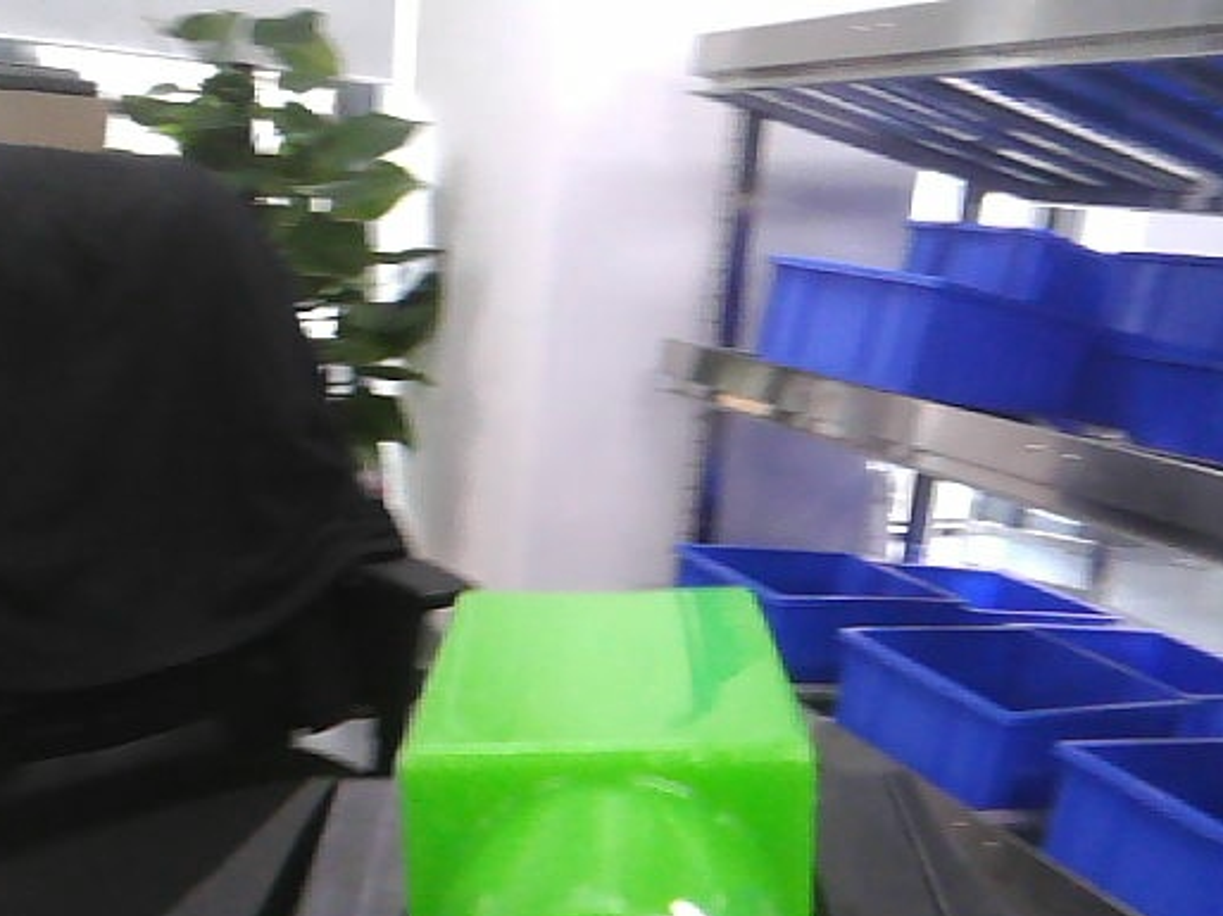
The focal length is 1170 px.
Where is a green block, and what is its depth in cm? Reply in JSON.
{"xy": [610, 714], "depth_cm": 8.9}
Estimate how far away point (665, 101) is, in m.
2.273
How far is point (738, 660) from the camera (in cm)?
9.9
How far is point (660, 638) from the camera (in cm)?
10.3
